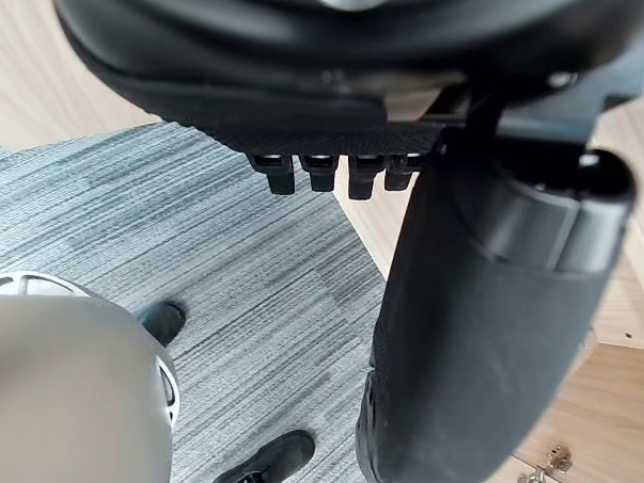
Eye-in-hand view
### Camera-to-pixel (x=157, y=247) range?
54.9 cm

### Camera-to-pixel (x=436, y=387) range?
5.6 cm

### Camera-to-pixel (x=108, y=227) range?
53.4 cm

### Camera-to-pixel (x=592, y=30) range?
3.8 cm

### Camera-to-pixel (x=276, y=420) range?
56.3 cm

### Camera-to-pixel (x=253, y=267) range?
58.7 cm

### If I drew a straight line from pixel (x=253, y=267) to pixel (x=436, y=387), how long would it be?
55.2 cm

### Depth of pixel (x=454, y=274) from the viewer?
4.9 cm

